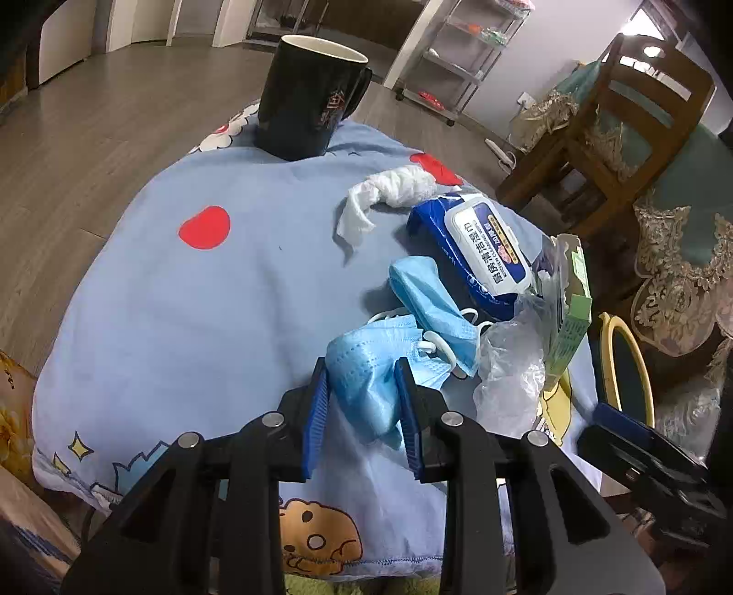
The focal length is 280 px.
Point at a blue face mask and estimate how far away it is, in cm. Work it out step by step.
Pixel: (416, 283)
Endpoints: (402, 258), (476, 371)
Apparent span = sqrt((476 - 402)**2 + (371 - 258)**2) = 135 px
Physical span ~ 8.7 cm
Distance from the camera = focal length * physical span / apparent span = 280 * 8.7 / 135 = 18.0 cm
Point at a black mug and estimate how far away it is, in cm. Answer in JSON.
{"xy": [319, 79], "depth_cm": 17.2}
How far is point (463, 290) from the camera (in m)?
0.24
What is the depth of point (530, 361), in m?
0.15
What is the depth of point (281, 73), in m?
0.17
